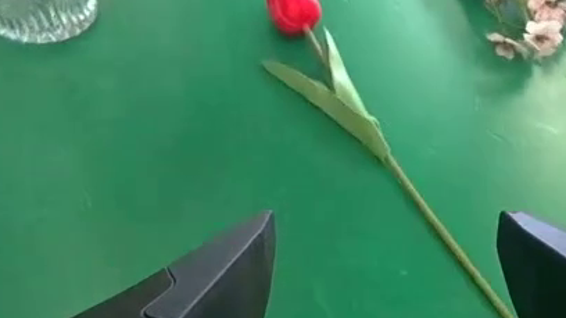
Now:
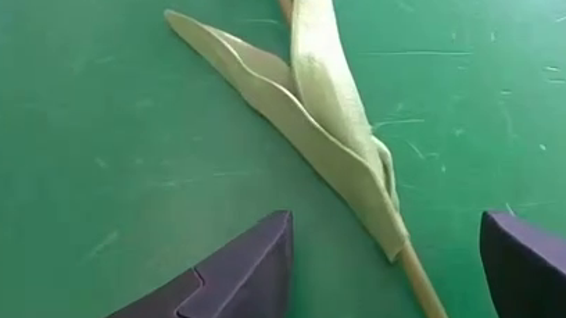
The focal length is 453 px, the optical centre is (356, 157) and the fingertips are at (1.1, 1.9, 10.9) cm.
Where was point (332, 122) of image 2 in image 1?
[353, 106]
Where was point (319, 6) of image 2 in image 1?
[338, 59]
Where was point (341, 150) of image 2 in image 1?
[359, 117]
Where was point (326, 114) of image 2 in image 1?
[350, 103]
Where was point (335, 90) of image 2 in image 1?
[352, 94]
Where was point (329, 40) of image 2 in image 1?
[345, 76]
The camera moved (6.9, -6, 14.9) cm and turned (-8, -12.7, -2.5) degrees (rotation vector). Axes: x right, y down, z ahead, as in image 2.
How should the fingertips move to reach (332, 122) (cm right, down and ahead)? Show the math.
In image 1: (353, 106)
Lens distortion: small
Without the rotation = (353, 106) rotated by (8, 12.7, 2.5) degrees = (460, 40)
Shift in x = 460 − 332 = 128 px
Pixels from centre = 460 − 356 = 104 px
Depth = (focal length × move right − pixels from centre × move ahead) ÷ shift = (453 × 6.9 − 104 × 14.9) ÷ 128 = (3125.7 − 1549.6) ÷ 128 = 1576.1 ÷ 128 = 12.3 cm
Right of the camera = (x − centre x) × depth ÷ focal length = (332 − 356) × 12.3 ÷ 453 = -0.7 cm
Down from the camera = (y − centre y) × depth ÷ focal length = (122 − 157) × 12.3 ÷ 453 = -1.0 cm
From the fingertips = (right, down, depth) − fingertips = (-0.7, -1.0, 12.3) − (1.1, 1.9, 10.9) = (-1.8, -2.9, 1.4) cm
If I closed now, would that point be between the fingertips? no
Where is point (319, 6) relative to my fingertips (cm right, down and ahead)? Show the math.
In image 1: (338, 59)
Lens distortion: small
Without the rotation = (338, 59) rotated by (8, 12.7, 2.5) degrees = (447, -11)
Shift in x = 447 − 319 = 128 px
Pixels from centre = 447 − 356 = 91 px
Depth = (focal length × move right − pixels from centre × move ahead) ÷ shift = (453 × 6.9 − 91 × 14.9) ÷ 128 = (3125.7 − 1355.9) ÷ 128 = 1769.8 ÷ 128 = 13.8 cm
Right of the camera = (x − centre x) × depth ÷ focal length = (319 − 356) × 13.8 ÷ 453 = -1.1 cm
Down from the camera = (y − centre y) × depth ÷ focal length = (6 − 157) × 13.8 ÷ 453 = -4.6 cm
From the fingertips = (right, down, depth) − fingertips = (-1.1, -4.6, 13.8) − (1.1, 1.9, 10.9) = (-2.2, -6.5, 2.9) cm
If I closed now, would that point be between the fingertips? no
